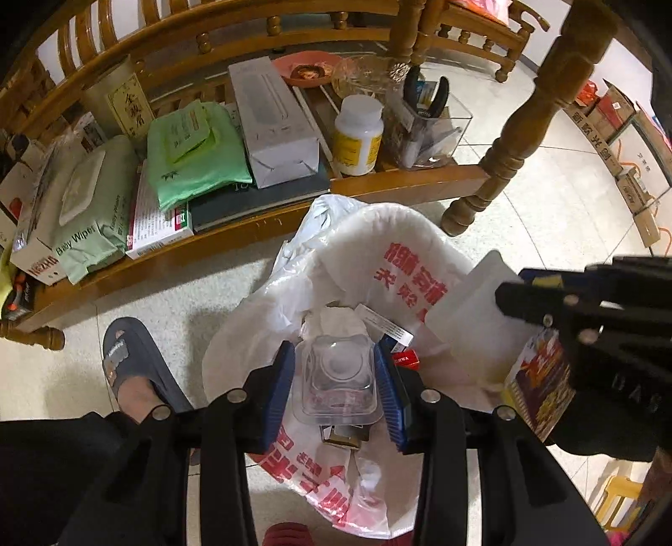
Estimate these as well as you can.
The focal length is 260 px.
Need depth of the spot at pixel (444, 183) from the camera. I need it in inches.
11.4
Compute the norm of the vector from the spot at pixel (286, 310) to the spot at pixel (440, 329). I need it in inches.
4.6
Work out how far the spot at pixel (470, 234) is from the camera's viewpoint. I need it in inches.
18.5
